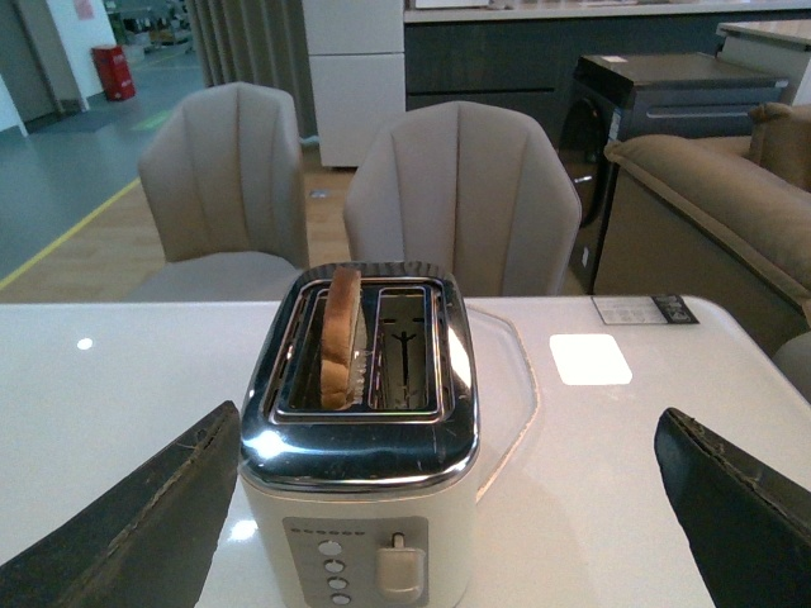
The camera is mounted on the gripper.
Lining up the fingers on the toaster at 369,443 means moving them 2.9cm left and 14.2cm down.
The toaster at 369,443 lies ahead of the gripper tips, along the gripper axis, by 13.6cm.
